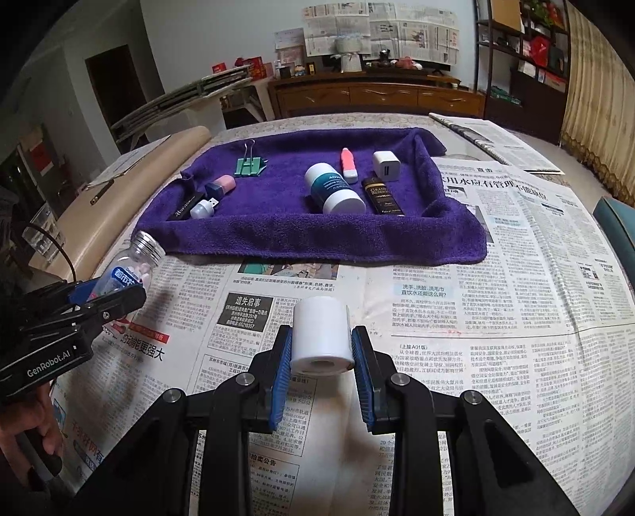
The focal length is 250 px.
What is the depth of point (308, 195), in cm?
25.9
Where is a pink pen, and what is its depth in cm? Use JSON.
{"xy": [349, 172], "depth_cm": 25.9}
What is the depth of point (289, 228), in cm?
18.7
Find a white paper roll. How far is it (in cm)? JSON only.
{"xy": [320, 343], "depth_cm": 10.1}
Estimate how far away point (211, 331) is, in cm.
17.4
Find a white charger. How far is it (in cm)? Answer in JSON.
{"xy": [387, 165], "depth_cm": 24.5}
